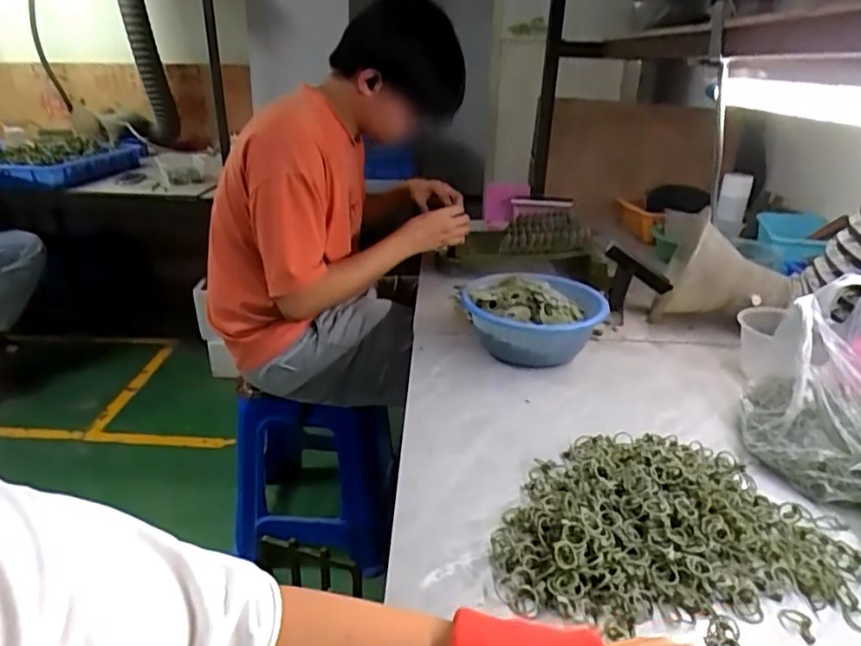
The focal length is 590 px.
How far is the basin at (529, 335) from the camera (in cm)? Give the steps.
Edge pixels: (462, 307), (609, 307)
Physical span ~ 24.2 cm
Span in pixels = 609 - 462 = 147 px
Depth = focal length * physical span / span in pixels = 590 * 24.2 / 147 = 97.1 cm
